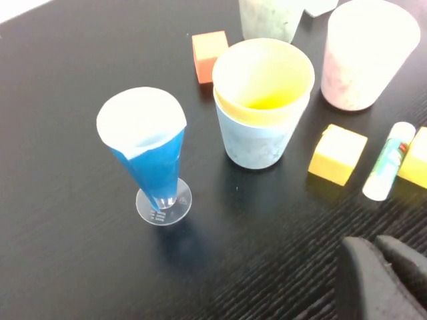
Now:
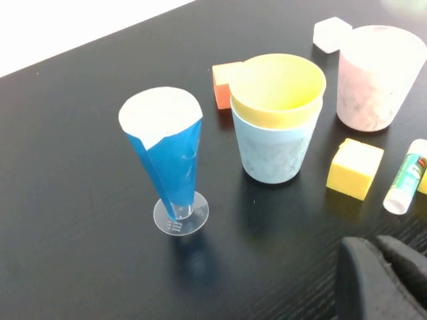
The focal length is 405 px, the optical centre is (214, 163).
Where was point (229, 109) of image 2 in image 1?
[212, 84]
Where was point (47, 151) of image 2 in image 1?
[21, 131]
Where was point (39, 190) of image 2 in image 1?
[16, 175]
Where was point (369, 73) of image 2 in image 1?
[356, 57]
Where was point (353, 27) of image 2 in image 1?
out of view
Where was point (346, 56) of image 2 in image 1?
[334, 40]
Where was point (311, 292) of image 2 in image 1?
[291, 281]
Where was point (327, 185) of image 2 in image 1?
[309, 170]
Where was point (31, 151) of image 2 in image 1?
[4, 131]
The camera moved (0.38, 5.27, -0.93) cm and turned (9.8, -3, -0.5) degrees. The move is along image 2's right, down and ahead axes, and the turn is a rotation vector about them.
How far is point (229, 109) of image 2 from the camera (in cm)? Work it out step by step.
Match in image 1: (212, 84)
Lens distortion: small
Without the rotation = (212, 84) rotated by (-9.8, 3, 0.5) degrees = (233, 154)
Parallax in y = 154 - 109 = 45 px
Pixels from centre = 154 - 163 = -9 px
Depth = (focal length * move down - pixels from centre * move ahead) / parallax = (405 * 5.27 - (-9) * (-0.93)) / 45 = (2134.35 - 8.37) / 45 = 2125.98 / 45 = 47.2 cm
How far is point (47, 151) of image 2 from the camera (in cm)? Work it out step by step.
Match in image 1: (21, 131)
Lens distortion: small
Without the rotation = (21, 131) rotated by (-9.8, 3, 0.5) degrees = (46, 199)
Parallax in y = 199 - 151 = 48 px
Pixels from centre = 199 - 163 = 36 px
Depth = (focal length * move down - pixels from centre * move ahead) / parallax = (405 * 5.27 - 36 * (-0.93)) / 48 = (2134.35 - (-33.48)) / 48 = 2167.83 / 48 = 45.2 cm
